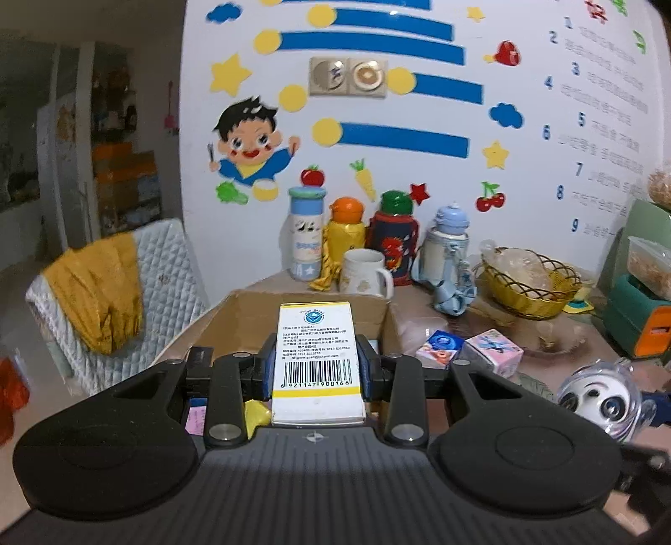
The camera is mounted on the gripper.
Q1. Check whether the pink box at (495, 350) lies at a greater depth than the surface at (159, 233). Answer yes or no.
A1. no

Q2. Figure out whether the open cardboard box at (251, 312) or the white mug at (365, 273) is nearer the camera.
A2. the open cardboard box

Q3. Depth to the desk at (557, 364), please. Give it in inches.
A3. about 15.4 in

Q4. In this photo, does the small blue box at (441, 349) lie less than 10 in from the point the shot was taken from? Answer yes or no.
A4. no

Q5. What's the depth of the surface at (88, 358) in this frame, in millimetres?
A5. about 406 mm

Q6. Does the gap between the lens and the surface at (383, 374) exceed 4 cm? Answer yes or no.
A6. yes

